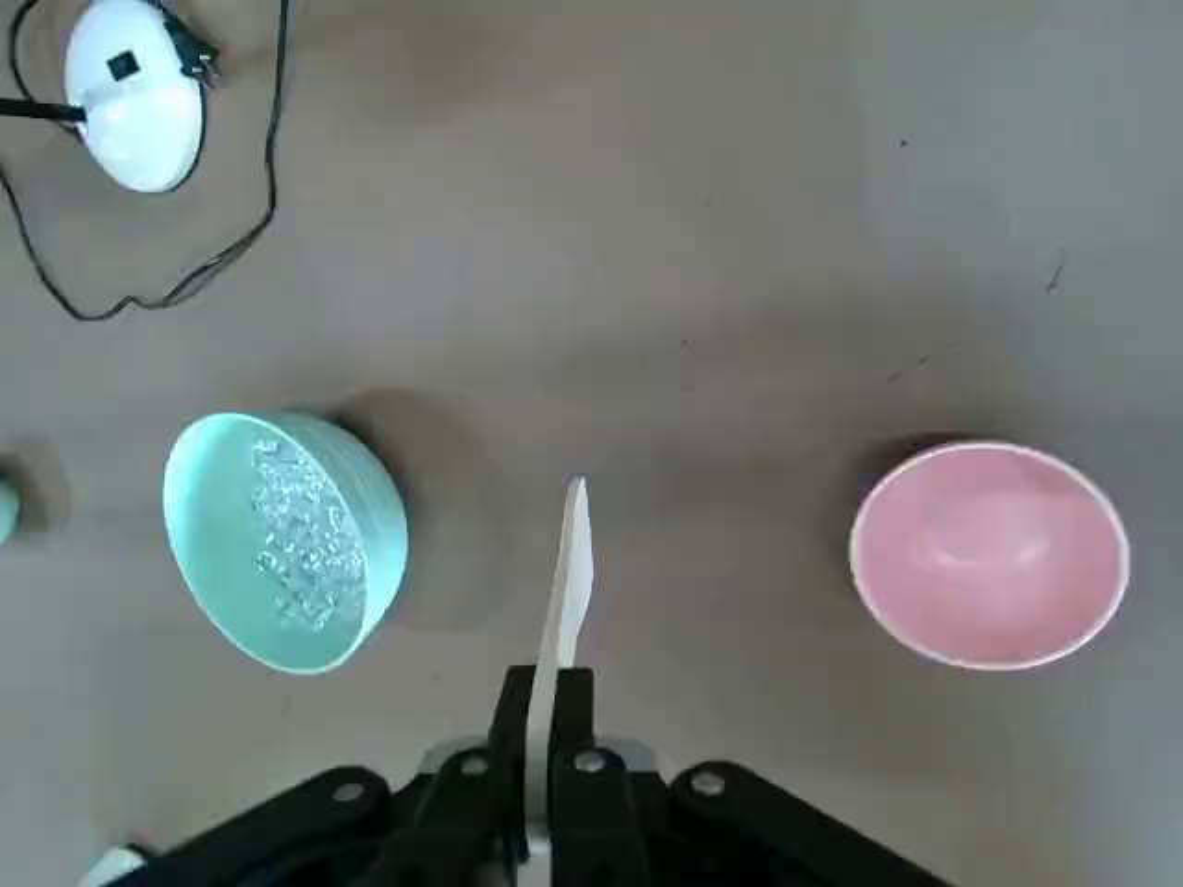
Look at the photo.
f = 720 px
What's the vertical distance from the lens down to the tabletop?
About 42.0 cm
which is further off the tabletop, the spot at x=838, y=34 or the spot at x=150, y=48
The spot at x=150, y=48
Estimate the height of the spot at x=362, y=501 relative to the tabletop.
About 8.0 cm
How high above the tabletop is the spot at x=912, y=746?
About 0.0 cm
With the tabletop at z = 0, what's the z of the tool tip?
About 30.3 cm
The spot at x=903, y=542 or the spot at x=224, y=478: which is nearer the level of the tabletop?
The spot at x=903, y=542
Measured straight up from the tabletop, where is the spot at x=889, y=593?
About 4.7 cm
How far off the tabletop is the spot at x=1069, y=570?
About 3.4 cm
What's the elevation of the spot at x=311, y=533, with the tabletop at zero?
About 3.7 cm
